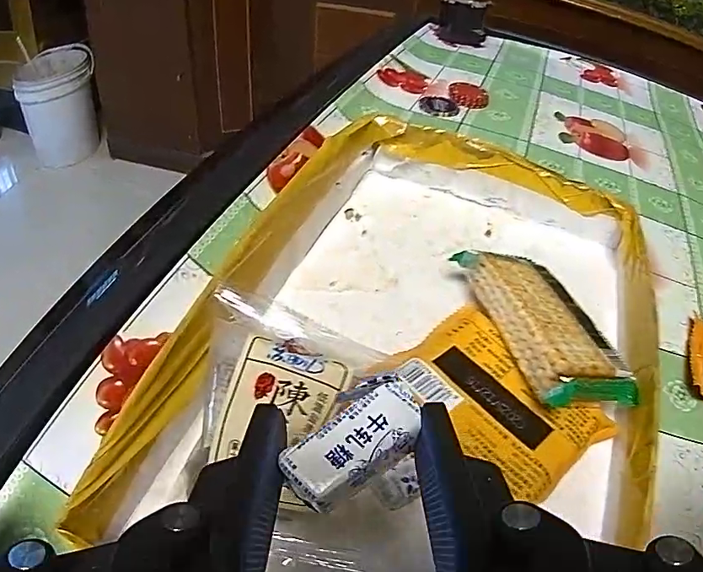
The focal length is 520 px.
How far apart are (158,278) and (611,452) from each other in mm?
237

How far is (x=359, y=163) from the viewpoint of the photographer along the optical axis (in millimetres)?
324

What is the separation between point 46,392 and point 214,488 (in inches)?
6.31

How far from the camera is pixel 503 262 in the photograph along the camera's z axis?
0.25 meters

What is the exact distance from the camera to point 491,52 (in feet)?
1.89

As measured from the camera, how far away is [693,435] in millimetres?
217

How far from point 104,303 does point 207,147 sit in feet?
4.71

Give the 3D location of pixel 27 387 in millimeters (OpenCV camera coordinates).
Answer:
(-150, 47, 205)

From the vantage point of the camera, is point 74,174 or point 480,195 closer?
point 480,195

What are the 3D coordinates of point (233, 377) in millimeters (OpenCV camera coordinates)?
(-42, 33, 181)

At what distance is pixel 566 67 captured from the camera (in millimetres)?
571

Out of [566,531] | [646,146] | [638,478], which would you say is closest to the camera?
[566,531]

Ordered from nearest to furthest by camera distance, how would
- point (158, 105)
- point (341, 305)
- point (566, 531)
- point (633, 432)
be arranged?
point (566, 531) < point (633, 432) < point (341, 305) < point (158, 105)

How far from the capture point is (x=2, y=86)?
1.74 metres

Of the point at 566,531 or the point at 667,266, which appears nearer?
the point at 566,531

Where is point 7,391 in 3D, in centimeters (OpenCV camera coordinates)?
(-16.2, 5.0, 20.3)

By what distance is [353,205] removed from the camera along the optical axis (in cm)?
32.0

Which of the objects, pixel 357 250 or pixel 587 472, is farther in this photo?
pixel 357 250

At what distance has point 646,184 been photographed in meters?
0.38

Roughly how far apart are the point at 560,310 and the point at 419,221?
114mm

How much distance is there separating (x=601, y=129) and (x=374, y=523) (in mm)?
431

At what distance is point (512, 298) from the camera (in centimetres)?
22.6

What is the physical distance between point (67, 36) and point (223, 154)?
184.9cm
